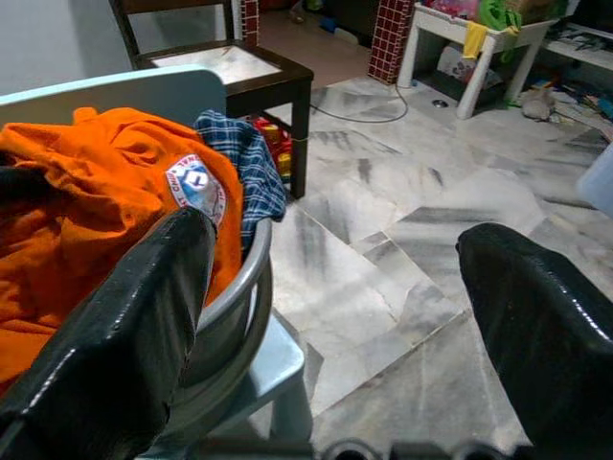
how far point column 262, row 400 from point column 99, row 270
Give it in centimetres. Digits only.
37.4
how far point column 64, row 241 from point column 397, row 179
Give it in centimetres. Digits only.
124.3
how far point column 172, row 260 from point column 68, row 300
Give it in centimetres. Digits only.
27.8
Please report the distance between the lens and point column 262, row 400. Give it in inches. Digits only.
22.8
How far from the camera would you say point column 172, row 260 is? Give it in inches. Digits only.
2.9
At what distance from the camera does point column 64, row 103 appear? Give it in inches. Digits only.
18.7
